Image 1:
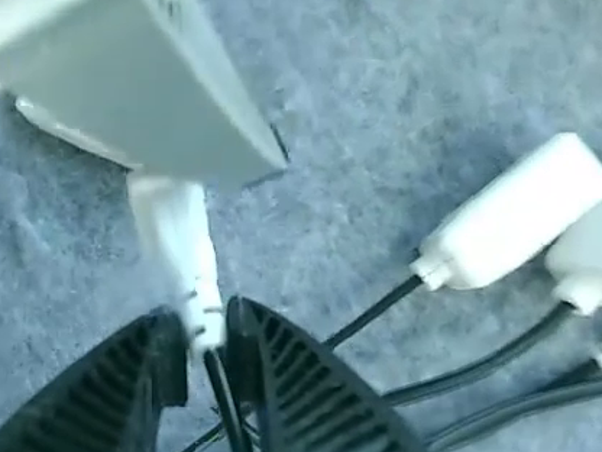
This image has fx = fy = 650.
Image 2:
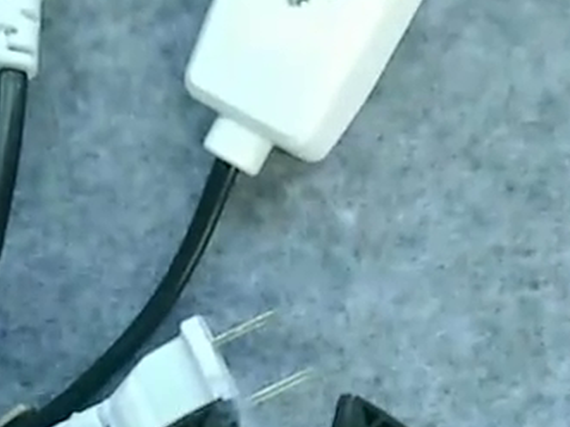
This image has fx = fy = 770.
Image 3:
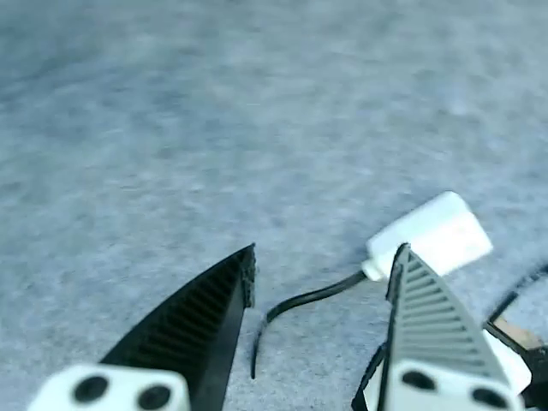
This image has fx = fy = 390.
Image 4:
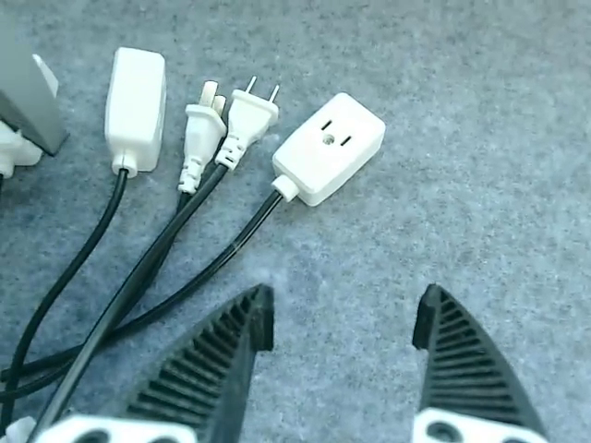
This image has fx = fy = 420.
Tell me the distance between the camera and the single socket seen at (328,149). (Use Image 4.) Approximately 0.180 meters.
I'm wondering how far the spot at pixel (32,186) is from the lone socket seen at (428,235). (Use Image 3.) Estimated: 0.180 meters.
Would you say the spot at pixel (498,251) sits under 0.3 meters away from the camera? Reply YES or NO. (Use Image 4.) YES
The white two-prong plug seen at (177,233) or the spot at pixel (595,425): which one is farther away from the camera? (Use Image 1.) The spot at pixel (595,425) is the more distant one.
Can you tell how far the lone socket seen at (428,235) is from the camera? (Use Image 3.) 0.182 meters, roughly.
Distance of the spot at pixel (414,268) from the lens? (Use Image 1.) I'd estimate 0.189 meters.
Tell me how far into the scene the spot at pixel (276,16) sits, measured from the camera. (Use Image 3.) The spot at pixel (276,16) sits about 0.138 meters away.
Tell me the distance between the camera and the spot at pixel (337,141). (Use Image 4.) Depth: 0.182 meters.
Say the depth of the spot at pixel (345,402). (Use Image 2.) Roughly 0.123 meters.
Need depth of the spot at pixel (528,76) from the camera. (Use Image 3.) Maybe 0.156 meters.
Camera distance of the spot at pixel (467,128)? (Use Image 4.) I'd say 0.216 meters.
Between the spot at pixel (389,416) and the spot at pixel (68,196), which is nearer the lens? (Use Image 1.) Looks like the spot at pixel (389,416).
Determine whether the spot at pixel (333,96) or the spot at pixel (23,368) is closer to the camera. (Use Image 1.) The spot at pixel (23,368), by the look of it.
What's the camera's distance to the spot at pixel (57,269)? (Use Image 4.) Close to 0.173 meters.
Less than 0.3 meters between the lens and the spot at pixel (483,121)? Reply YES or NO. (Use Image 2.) YES
